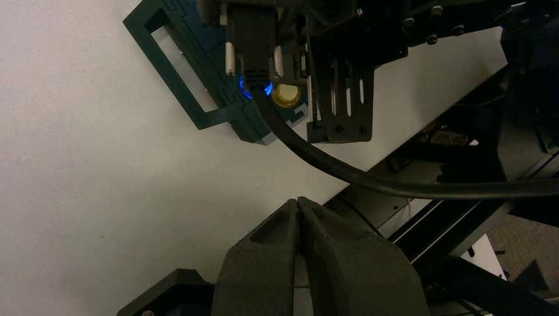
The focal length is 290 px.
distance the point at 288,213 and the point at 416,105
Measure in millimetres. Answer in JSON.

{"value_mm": 417}

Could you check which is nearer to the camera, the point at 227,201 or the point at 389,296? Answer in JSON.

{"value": "point at 389,296"}

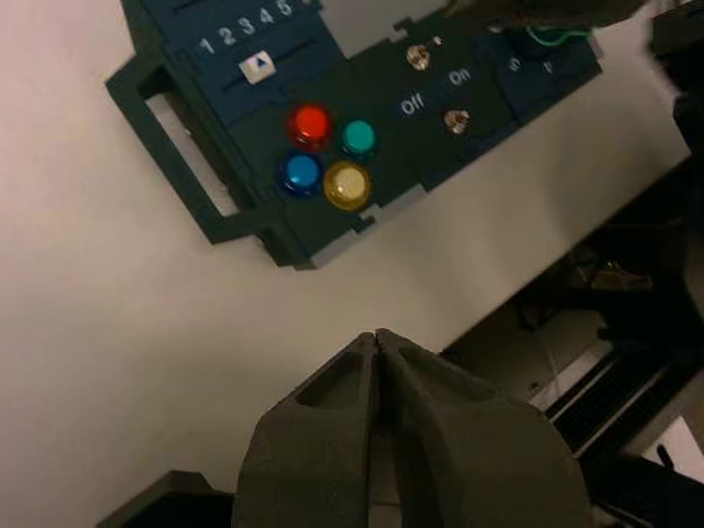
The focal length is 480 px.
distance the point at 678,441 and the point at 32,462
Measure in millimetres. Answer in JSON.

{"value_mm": 631}

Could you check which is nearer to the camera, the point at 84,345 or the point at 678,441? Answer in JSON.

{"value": "point at 84,345"}

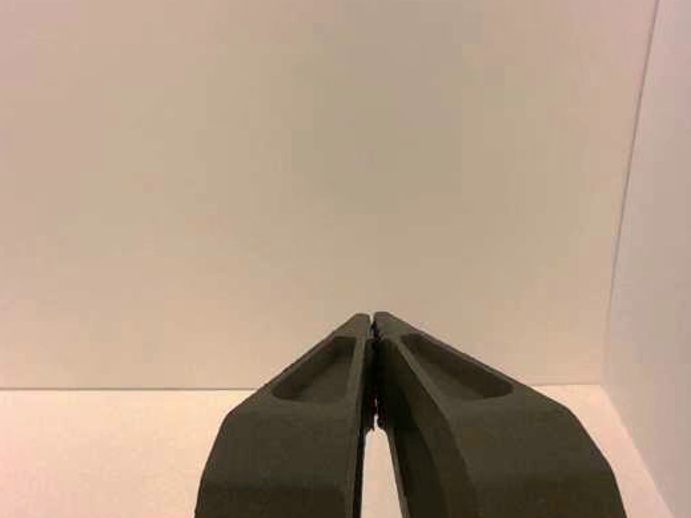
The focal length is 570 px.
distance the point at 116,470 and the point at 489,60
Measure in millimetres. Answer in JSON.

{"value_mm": 548}

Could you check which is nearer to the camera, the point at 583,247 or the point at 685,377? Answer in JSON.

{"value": "point at 685,377"}

